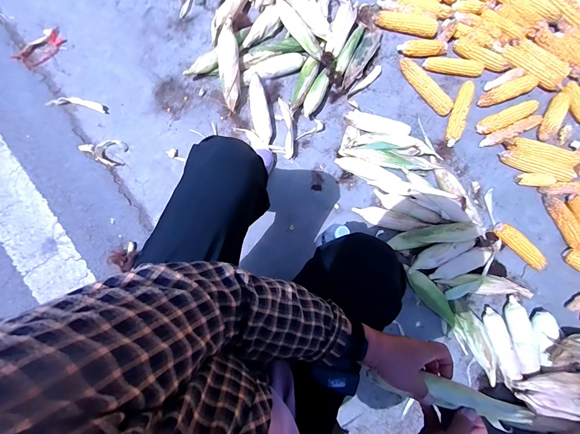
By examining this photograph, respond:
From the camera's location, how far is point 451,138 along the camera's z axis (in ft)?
3.047

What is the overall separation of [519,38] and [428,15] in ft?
1.018

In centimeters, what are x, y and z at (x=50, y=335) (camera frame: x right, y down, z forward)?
(-13.6, 6.7, 17.1)

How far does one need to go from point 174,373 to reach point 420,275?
76.2 centimetres

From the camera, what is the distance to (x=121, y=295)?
0.746 feet

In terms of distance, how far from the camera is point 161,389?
0.198 meters

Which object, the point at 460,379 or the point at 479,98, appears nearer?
the point at 460,379

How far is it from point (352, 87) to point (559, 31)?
0.732m

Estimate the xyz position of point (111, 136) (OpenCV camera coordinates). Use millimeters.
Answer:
(-554, -252, 934)

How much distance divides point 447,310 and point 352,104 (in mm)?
671

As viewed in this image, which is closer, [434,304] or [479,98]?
[434,304]

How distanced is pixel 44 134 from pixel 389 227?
42.51 inches

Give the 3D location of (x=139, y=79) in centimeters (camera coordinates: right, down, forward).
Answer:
(-48.6, -44.2, 96.9)

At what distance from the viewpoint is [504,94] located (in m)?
0.958

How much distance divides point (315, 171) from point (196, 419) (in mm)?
777

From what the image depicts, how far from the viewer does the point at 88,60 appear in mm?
982

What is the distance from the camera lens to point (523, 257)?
2.893 ft

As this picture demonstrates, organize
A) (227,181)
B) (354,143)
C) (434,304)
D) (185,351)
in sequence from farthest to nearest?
(354,143) → (434,304) → (227,181) → (185,351)

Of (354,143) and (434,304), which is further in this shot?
(354,143)

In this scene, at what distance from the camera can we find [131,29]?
1005 mm

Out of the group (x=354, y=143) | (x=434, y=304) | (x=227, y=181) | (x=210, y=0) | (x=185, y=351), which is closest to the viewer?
(x=185, y=351)

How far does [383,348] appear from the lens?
0.410 metres

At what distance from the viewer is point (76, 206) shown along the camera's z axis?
887 mm
